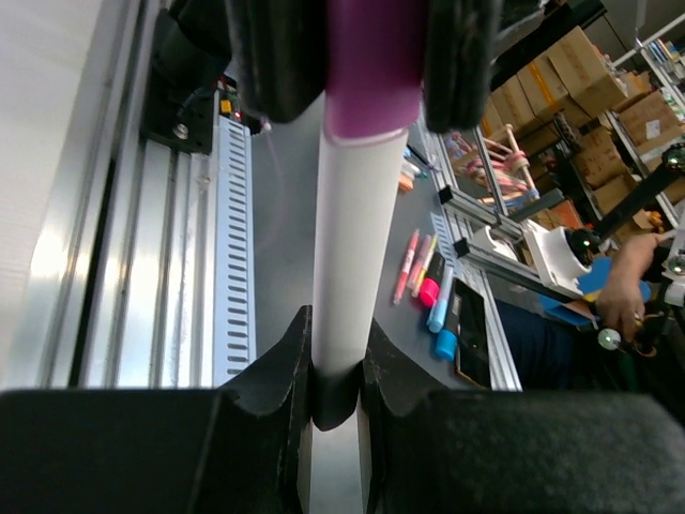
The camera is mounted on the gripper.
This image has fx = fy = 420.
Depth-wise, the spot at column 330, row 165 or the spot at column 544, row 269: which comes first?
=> The nearer one is the spot at column 330, row 165.
